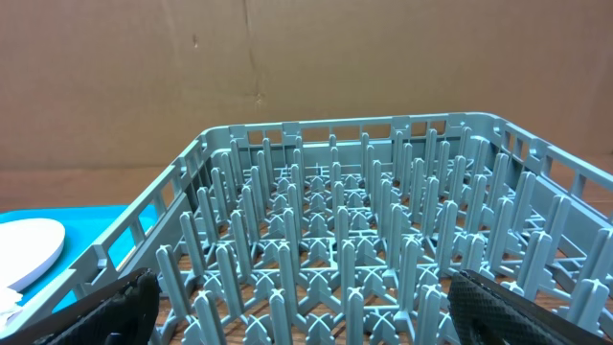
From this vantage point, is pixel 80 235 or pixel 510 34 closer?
pixel 80 235

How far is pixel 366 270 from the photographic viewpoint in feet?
1.062

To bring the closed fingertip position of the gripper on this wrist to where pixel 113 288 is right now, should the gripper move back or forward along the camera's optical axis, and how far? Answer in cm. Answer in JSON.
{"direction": "back", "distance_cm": 1.9}

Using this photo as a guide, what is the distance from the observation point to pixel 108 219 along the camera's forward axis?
18.78 inches

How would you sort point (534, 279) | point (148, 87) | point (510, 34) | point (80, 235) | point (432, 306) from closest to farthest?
point (432, 306) < point (534, 279) < point (80, 235) < point (510, 34) < point (148, 87)

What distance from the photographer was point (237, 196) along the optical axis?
506mm

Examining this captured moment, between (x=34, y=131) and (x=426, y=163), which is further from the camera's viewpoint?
(x=34, y=131)

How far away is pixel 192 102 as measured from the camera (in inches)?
23.85

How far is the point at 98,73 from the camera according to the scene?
1.970 feet

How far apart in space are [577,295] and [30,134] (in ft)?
3.076

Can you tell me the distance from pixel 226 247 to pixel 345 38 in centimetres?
42.5

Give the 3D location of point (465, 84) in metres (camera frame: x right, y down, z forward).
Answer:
(0.289, -0.154, 0.551)

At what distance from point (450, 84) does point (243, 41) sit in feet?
1.238

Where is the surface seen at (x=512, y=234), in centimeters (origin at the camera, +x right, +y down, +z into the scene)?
(23.6, 7.1, 34.7)

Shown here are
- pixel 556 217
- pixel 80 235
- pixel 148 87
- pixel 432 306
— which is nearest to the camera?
pixel 432 306

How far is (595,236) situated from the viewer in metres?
0.304

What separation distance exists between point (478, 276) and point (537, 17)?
1.975ft

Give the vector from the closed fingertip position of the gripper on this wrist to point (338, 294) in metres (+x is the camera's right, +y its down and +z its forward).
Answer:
(0.035, 0.090, 0.218)

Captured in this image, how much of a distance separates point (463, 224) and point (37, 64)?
810mm

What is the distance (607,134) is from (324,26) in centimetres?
55.4

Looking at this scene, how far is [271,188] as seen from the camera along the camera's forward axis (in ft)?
1.697

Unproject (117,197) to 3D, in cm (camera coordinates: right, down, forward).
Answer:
(-33.7, 4.8, 55.7)

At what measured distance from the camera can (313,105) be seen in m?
0.590

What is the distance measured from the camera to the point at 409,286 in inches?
10.59

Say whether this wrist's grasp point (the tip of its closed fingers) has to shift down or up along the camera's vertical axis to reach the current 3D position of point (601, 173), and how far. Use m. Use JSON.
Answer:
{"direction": "up", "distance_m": 0.032}

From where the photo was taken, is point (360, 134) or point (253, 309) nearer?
point (253, 309)

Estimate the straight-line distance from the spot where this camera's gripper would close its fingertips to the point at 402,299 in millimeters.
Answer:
218
